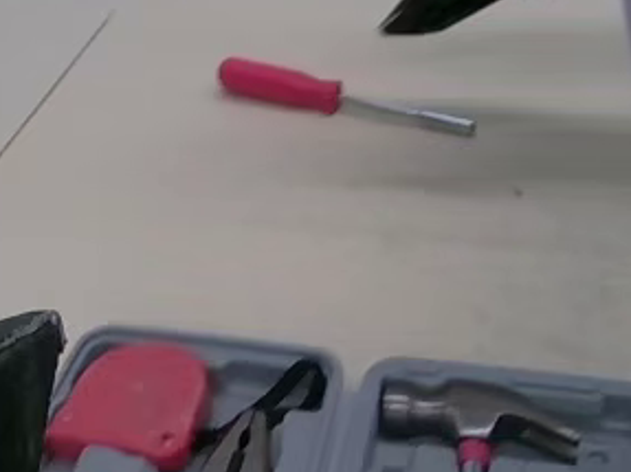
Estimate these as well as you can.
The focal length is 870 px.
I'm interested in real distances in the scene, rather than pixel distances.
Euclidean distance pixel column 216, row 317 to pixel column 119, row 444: 94 mm
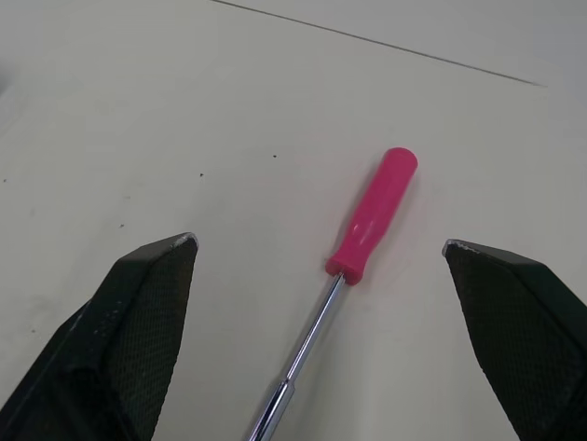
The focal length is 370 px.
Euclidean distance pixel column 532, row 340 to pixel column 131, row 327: 72 mm
